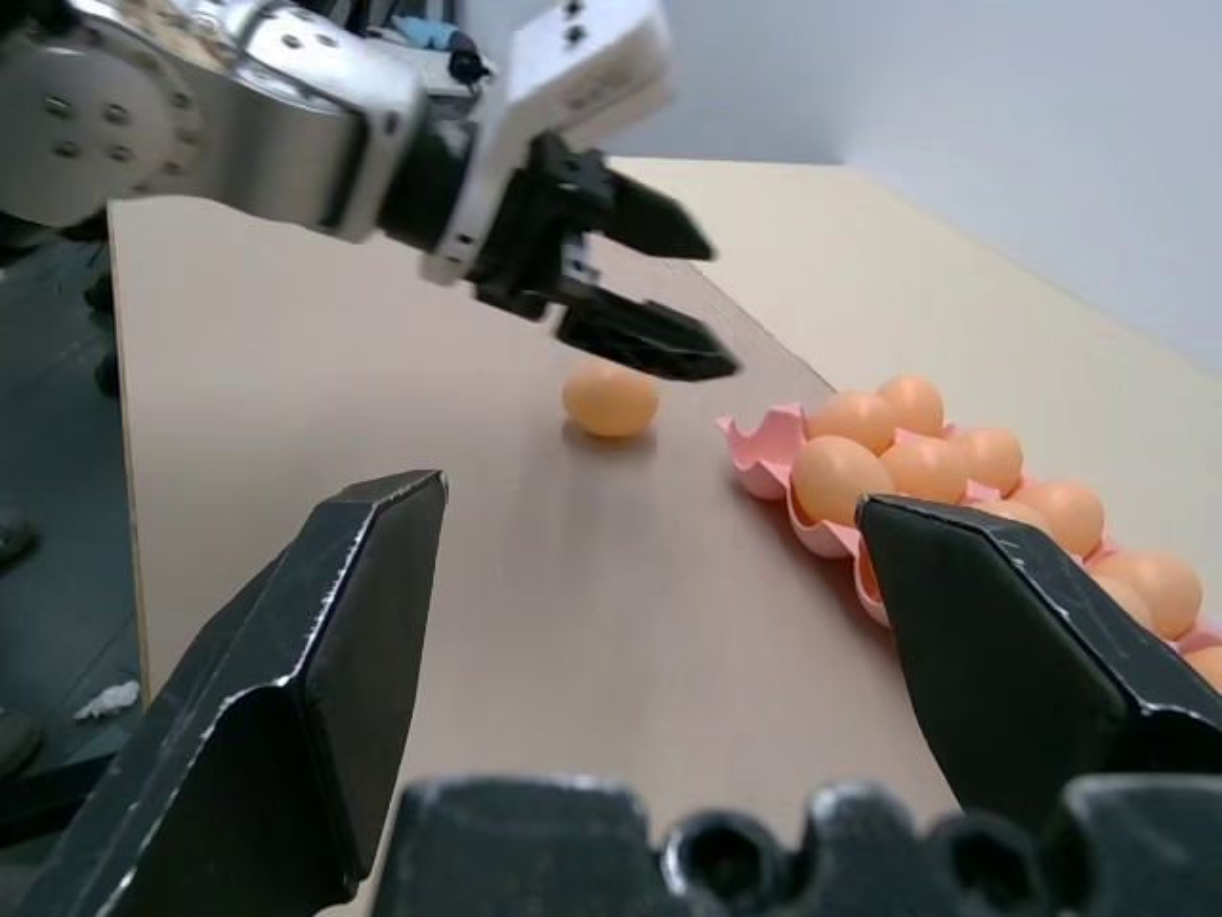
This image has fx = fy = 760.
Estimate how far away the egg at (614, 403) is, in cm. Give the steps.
Physical size ~ 4.7 cm
Opposite edges: (564, 387), (653, 416)
Apparent size = sqrt((653 - 564)**2 + (416 - 387)**2) = 94 px
Distance from the camera = focal length * physical size / apparent size = 760 * 4.7 / 94 = 38.0 cm
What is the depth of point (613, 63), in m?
0.225
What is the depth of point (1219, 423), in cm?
53.8
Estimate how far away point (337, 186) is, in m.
0.247
